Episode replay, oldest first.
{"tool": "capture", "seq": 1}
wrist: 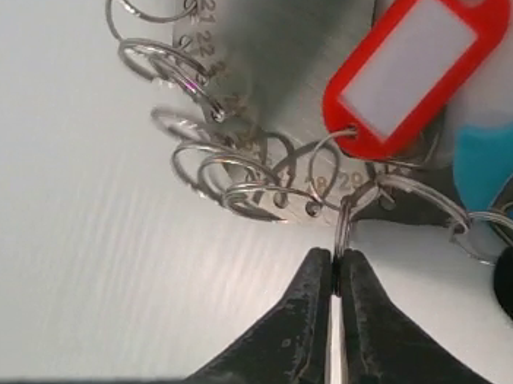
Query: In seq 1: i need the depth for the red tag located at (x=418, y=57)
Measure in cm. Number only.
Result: 12.4
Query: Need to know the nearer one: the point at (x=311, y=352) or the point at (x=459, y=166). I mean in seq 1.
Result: point at (x=311, y=352)
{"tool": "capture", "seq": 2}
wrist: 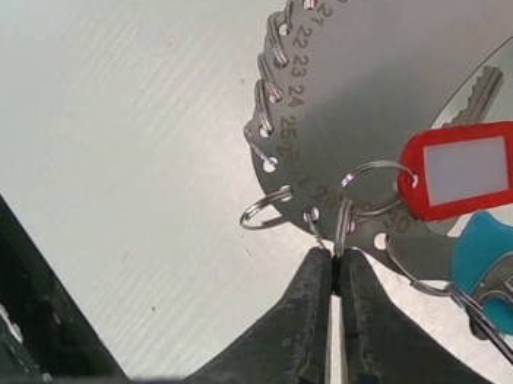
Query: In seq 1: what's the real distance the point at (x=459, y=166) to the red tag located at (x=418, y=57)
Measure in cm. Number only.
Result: 2.6
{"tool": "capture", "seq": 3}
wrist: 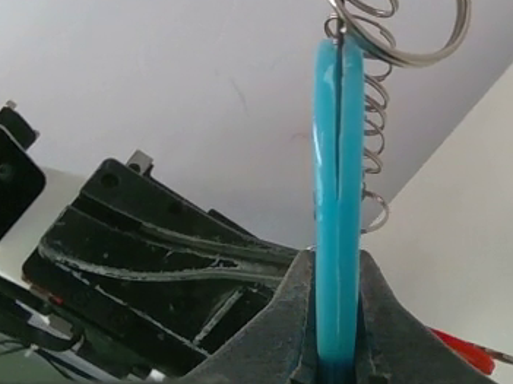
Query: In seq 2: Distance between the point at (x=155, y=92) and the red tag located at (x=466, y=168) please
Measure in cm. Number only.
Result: 15.4
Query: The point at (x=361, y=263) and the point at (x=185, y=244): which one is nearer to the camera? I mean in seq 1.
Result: point at (x=361, y=263)
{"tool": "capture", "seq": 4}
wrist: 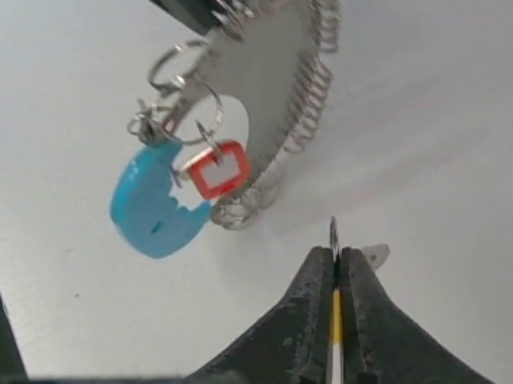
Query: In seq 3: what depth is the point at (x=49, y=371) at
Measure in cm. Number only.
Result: 84.3
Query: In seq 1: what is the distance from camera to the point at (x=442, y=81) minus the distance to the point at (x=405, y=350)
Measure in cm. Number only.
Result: 4.0
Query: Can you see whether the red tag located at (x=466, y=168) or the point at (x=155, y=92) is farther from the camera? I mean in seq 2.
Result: point at (x=155, y=92)
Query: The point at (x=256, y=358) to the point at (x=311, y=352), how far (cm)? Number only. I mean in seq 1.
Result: 0.8
